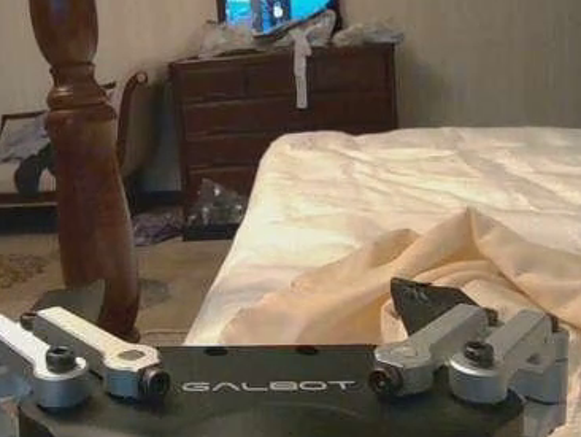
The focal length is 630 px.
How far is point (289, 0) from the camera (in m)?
3.670
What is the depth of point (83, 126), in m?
0.763
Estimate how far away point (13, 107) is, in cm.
404.6
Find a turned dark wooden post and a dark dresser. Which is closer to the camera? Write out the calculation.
Turned dark wooden post: at (94, 226), depth ≈ 77.7 cm
Dark dresser: at (235, 100), depth ≈ 333.3 cm
Comparison: 77.7 < 333.3
Closer: turned dark wooden post
